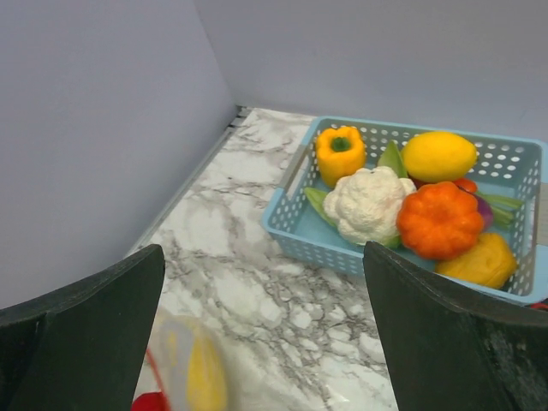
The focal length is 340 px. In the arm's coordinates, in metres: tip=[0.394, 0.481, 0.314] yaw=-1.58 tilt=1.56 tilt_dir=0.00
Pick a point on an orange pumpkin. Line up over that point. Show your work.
Orange pumpkin: pixel (438, 220)
Spot straight below the gripper: (332, 387)
Offset right in the image: about 0.131 m
Offset up in the image: about 0.122 m
Image right, in the arm's axes = (cos(yaw), sin(yaw)) = (cos(-1.58), sin(-1.58)) = (-0.009, -1.000)
Image up, in the arm's axes = (-sin(yaw), cos(yaw)) = (1.000, -0.009)
Move = offset right * image right + offset up * image up = 0.131 * (-0.009, -1.000) + 0.122 * (1.000, -0.009) = (0.121, -0.132) m
Target = tip + move = (0.394, 0.481) + (0.121, -0.132) = (0.515, 0.349) m
Distance to move = sqrt(0.121^2 + (-0.132)^2) = 0.179 m
Lined up before moving (within 0.02 m)? 0.179 >= 0.02, so no
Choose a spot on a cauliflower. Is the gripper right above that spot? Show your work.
Cauliflower: pixel (368, 204)
Spot straight below the gripper: (332, 387)
Offset right in the image: about 0.070 m
Offset up in the image: about 0.177 m
Image right, in the arm's axes = (cos(yaw), sin(yaw)) = (cos(-1.58), sin(-1.58)) = (-0.009, -1.000)
Image up, in the arm's axes = (-sin(yaw), cos(yaw)) = (1.000, -0.009)
Move = offset right * image right + offset up * image up = 0.070 * (-0.009, -1.000) + 0.177 * (1.000, -0.009) = (0.176, -0.072) m
Target = tip + move = (0.394, 0.481) + (0.176, -0.072) = (0.570, 0.409) m
Distance to move = sqrt(0.176^2 + (-0.072)^2) = 0.190 m
Lined up (within 0.02 m)? 0.190 >= 0.02, so no
